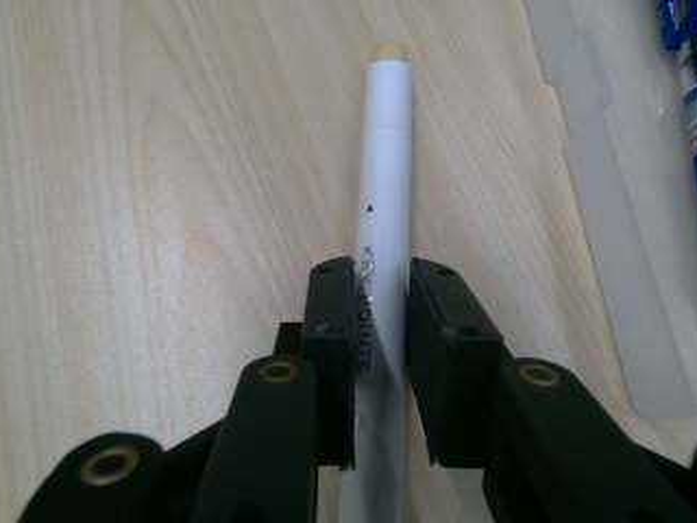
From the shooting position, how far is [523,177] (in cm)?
13.0

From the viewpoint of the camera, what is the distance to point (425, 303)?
0.264ft

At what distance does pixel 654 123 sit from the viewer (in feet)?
0.454

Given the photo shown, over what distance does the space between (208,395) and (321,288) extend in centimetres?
4.5

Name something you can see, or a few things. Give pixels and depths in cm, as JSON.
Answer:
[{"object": "white pen", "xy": [384, 197], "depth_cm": 11.4}]

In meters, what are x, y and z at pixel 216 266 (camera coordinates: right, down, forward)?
(-0.033, 0.001, 0.117)

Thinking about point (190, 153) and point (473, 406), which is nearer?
point (473, 406)

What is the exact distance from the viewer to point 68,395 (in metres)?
0.105

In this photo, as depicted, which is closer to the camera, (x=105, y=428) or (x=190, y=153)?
(x=105, y=428)

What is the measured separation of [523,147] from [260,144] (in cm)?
7.3

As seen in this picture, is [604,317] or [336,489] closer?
[336,489]

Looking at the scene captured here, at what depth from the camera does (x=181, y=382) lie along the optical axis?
0.107 m

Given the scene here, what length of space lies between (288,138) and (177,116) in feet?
0.105

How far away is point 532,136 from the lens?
13.5 cm

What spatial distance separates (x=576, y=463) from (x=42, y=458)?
0.106 meters

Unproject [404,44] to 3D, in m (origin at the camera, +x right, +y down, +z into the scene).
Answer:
(0.017, -0.066, 0.144)

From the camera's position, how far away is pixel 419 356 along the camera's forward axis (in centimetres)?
8.3

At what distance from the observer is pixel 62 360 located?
0.107 m
